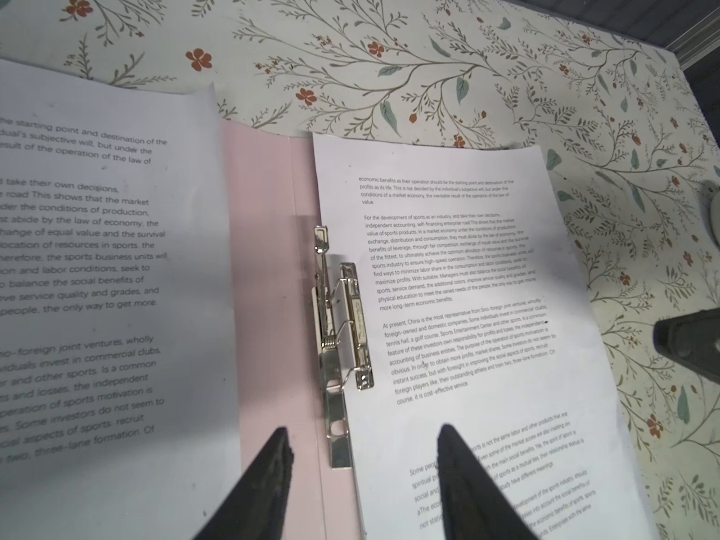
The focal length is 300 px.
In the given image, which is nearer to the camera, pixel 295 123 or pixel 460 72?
pixel 295 123

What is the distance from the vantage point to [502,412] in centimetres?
21.0

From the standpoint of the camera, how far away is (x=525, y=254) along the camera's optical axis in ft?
0.840

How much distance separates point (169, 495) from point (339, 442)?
83 mm

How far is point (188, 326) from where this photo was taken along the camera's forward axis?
0.536ft

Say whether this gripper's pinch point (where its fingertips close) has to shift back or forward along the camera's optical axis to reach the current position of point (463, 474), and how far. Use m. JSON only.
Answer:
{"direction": "back", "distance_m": 0.021}

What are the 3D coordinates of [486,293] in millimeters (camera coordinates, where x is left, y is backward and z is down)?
(-98, -233, 17)

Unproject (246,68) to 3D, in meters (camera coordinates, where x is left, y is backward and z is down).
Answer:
(0.083, -0.222, -0.137)

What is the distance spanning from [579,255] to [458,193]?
0.466 feet

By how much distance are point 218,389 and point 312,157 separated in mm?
150

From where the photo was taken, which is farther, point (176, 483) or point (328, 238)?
point (328, 238)

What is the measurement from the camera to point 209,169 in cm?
19.0

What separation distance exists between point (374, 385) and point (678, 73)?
2.267ft

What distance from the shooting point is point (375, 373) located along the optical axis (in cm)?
18.6

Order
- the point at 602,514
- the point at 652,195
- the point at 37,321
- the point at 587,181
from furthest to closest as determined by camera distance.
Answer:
the point at 652,195 → the point at 587,181 → the point at 602,514 → the point at 37,321

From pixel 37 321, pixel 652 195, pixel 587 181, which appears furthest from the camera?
pixel 652 195

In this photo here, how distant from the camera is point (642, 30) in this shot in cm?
49.7

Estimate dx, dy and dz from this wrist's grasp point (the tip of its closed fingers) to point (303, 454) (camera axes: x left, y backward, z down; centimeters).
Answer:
(3.1, -7.1, 4.3)

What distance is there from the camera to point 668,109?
43.6cm

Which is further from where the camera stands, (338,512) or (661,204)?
(661,204)

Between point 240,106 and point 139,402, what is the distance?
180mm

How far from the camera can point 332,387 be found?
0.580 ft

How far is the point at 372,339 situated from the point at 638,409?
0.254 metres

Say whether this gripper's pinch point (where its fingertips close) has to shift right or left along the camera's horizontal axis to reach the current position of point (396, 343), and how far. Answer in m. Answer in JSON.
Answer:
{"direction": "right", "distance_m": 0.023}

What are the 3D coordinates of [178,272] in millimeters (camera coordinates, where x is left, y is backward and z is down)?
(101, -169, 1)

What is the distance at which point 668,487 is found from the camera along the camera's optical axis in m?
0.248

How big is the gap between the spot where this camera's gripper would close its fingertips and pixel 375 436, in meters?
0.093
